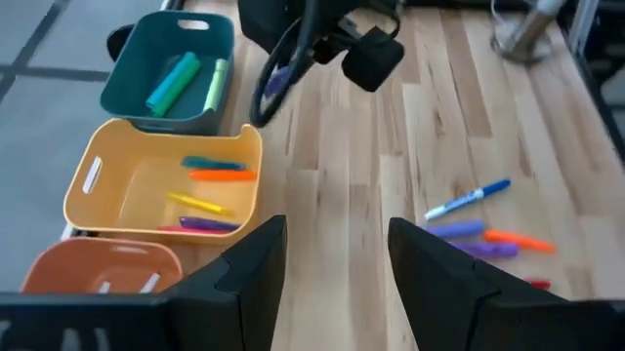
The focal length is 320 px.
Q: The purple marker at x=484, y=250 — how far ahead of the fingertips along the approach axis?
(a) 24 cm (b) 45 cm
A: (a)
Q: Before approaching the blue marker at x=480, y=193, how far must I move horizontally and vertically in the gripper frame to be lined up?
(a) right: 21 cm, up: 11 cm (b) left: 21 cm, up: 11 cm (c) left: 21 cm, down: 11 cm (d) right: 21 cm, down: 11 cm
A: (d)
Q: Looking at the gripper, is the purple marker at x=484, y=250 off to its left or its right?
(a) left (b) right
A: (b)
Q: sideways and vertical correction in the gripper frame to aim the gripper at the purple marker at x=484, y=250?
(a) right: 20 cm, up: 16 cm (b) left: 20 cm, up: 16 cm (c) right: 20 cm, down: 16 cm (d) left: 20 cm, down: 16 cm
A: (c)
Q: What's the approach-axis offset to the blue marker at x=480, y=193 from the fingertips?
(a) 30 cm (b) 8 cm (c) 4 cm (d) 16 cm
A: (a)
